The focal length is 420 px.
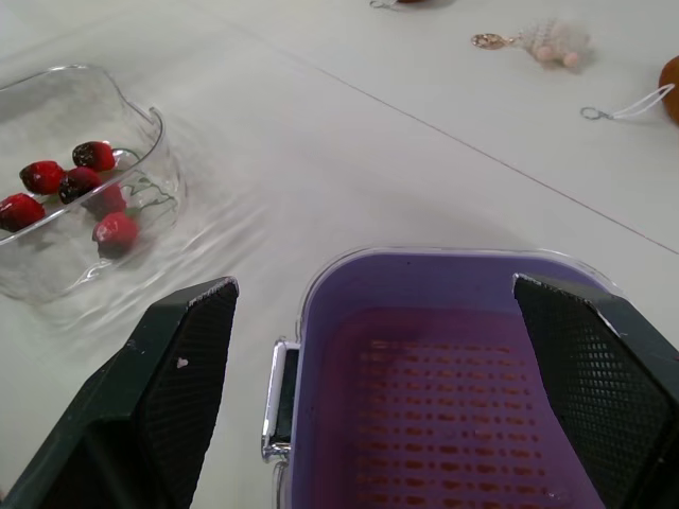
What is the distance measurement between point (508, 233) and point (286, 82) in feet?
0.875

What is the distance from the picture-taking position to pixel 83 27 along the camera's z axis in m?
0.504

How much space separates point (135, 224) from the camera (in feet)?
1.038

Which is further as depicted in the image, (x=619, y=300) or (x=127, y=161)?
(x=127, y=161)

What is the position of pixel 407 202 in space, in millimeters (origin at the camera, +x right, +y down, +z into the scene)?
(54, -41, 323)

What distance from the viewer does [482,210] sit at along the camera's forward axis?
1.033 feet

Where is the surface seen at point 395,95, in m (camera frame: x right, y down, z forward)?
(0.054, -0.153, 0.400)

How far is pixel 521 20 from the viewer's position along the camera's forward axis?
1.514ft

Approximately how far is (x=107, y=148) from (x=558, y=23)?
0.477m

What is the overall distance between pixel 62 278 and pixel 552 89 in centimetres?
44.5

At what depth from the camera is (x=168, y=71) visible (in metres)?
0.440

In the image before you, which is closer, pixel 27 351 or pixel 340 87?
pixel 27 351

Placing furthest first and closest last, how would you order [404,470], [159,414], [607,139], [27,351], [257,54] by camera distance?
[257,54] → [607,139] → [27,351] → [404,470] → [159,414]

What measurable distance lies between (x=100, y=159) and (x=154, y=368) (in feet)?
1.142

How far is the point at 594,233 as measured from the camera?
0.296 m

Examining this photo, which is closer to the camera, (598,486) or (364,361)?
(598,486)

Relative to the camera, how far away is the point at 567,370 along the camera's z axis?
0.080 metres

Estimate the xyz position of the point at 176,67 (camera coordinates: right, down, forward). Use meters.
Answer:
(-0.173, -0.201, 0.444)

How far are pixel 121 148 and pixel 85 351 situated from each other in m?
0.192

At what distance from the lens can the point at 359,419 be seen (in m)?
0.213

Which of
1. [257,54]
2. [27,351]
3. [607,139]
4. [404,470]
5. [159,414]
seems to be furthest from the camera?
[257,54]

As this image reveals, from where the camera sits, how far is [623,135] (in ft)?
1.151

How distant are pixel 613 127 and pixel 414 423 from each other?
1.035ft
